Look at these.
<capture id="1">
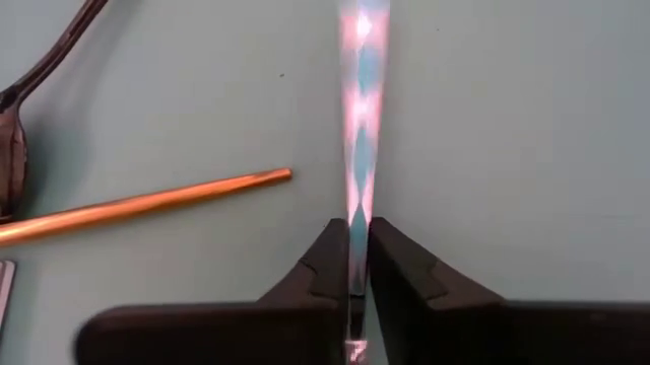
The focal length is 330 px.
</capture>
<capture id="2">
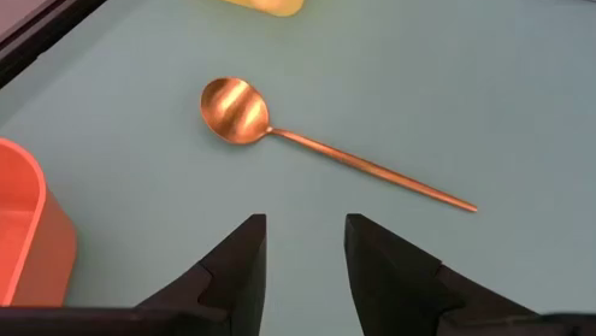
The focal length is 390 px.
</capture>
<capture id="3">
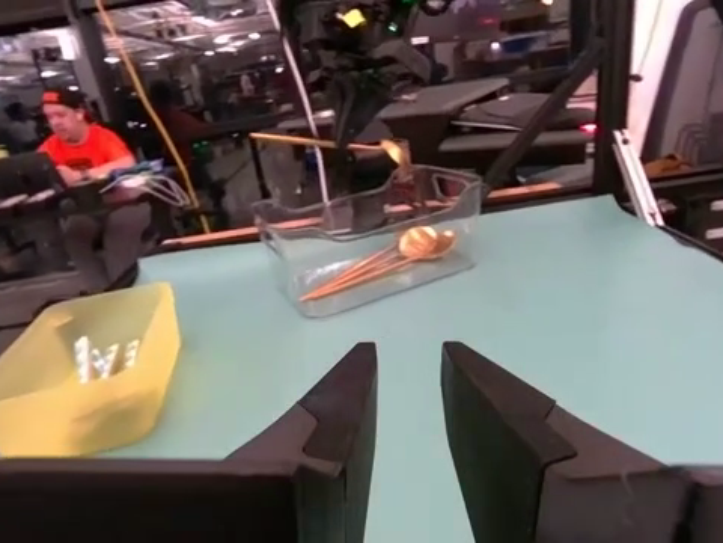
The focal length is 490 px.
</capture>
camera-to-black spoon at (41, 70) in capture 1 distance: 12.0 cm
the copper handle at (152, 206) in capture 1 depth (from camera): 11.1 cm
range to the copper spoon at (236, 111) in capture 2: 26.5 cm
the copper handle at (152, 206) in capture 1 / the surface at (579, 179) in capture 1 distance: 13.9 cm
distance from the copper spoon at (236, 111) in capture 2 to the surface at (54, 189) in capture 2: 13.3 cm
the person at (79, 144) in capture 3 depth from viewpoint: 260.4 cm
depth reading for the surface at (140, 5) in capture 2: 32.6 cm
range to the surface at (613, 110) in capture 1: 10.5 cm
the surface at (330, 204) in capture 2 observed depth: 27.1 cm
